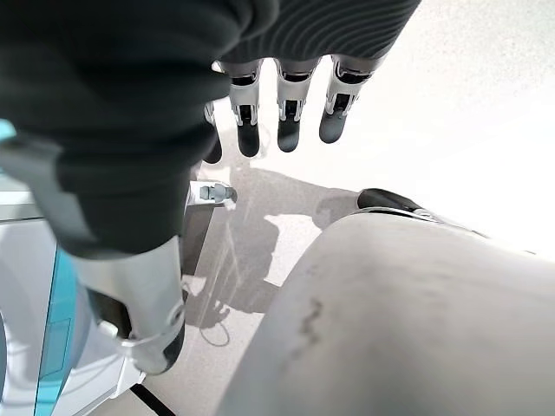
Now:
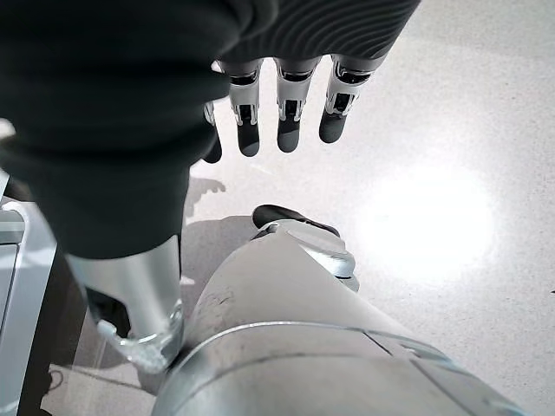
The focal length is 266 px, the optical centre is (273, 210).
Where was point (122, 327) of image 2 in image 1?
on the gripper
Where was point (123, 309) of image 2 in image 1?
on the gripper
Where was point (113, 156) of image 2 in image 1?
on the gripper
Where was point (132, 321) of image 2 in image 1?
on the gripper
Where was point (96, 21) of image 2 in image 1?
on the gripper
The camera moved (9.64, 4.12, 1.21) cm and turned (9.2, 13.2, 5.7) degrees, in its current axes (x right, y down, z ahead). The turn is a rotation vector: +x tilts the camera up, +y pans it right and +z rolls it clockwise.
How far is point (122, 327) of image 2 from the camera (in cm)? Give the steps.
Match in image 1: it moves with the camera, so can't triangulate
Depth by eye ≈ 7.0 cm
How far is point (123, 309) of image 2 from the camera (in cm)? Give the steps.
Match in image 1: it moves with the camera, so can't triangulate
Depth by eye ≈ 6.6 cm
